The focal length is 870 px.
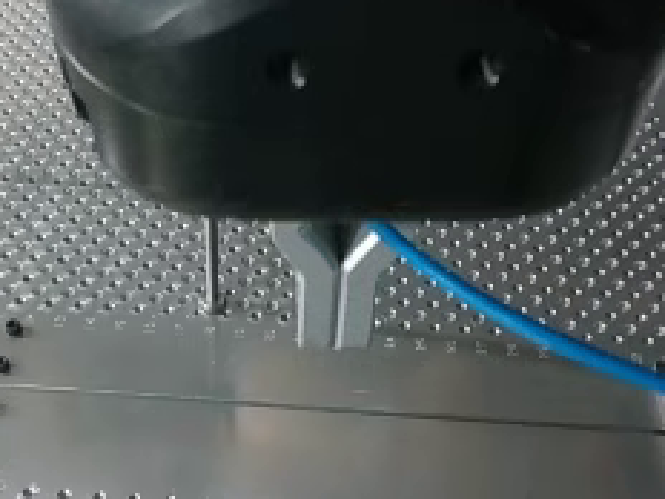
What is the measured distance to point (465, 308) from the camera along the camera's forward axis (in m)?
0.61

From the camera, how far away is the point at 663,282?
63.8 cm

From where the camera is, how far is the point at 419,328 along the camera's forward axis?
0.59 metres

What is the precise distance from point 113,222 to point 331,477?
0.26 m

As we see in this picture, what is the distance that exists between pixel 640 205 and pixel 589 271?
3.55 inches

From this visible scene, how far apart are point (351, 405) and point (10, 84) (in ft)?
1.38

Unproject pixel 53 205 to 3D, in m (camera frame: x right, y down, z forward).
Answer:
(-0.209, -0.033, 0.641)

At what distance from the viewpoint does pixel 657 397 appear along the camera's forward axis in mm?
567

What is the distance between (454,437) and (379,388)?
0.179 feet

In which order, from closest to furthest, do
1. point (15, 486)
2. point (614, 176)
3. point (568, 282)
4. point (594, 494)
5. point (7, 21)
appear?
point (15, 486)
point (594, 494)
point (568, 282)
point (614, 176)
point (7, 21)

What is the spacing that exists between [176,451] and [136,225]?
0.636 ft

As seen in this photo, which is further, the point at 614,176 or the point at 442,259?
the point at 614,176

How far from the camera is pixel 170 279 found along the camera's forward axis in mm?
600

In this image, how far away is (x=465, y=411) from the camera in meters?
0.55

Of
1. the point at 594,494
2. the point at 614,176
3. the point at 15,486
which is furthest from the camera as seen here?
the point at 614,176

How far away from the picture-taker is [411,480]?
51.0 cm

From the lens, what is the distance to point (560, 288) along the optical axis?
62.6 cm

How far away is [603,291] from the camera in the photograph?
62.8cm

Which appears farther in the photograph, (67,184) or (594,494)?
(67,184)

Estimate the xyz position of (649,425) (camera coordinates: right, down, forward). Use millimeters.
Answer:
(194, 109, 552)

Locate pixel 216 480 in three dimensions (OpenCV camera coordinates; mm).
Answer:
(-67, 134, 498)

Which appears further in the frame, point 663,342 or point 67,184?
point 67,184

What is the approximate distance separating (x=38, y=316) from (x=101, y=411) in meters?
0.09
